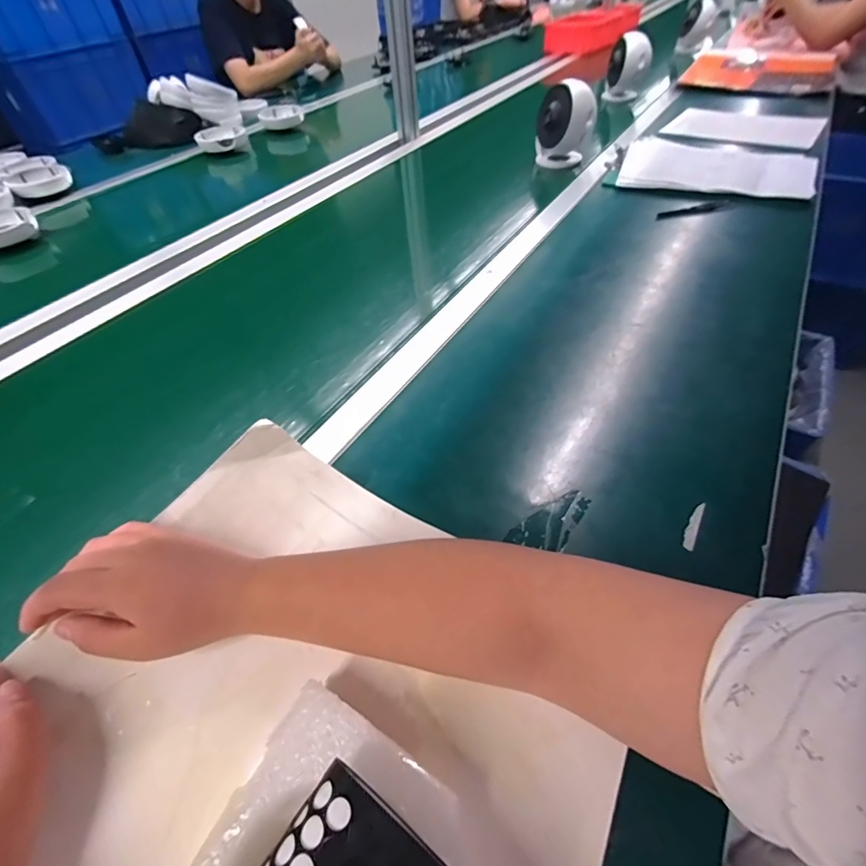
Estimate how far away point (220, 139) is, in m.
1.037
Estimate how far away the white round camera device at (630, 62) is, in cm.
112.2
